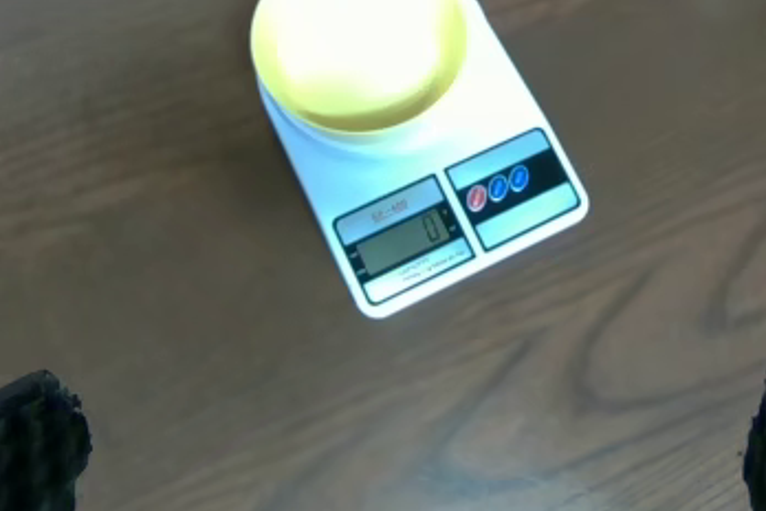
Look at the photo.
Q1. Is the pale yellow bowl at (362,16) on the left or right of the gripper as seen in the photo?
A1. left

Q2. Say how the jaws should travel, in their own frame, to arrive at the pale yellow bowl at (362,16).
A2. left 3.7 cm, then down 3.4 cm, then forward 36.1 cm

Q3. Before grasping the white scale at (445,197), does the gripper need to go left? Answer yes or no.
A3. no

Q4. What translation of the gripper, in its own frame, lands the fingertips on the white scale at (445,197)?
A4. right 1.3 cm, then down 12.8 cm, then forward 30.3 cm

